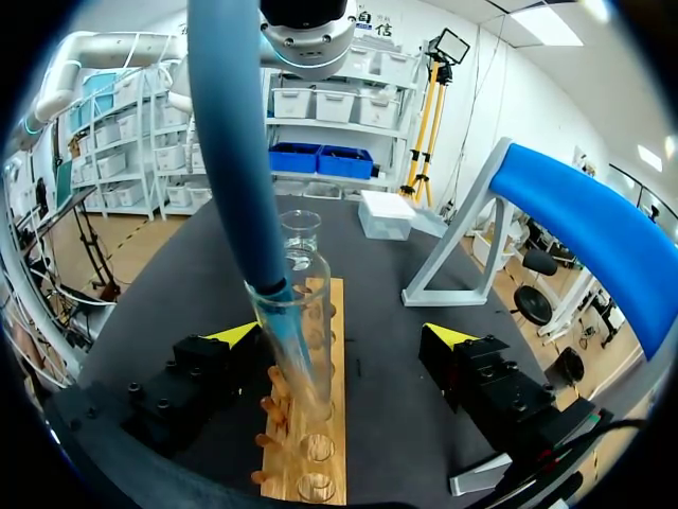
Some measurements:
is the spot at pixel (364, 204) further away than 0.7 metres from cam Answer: Nope.
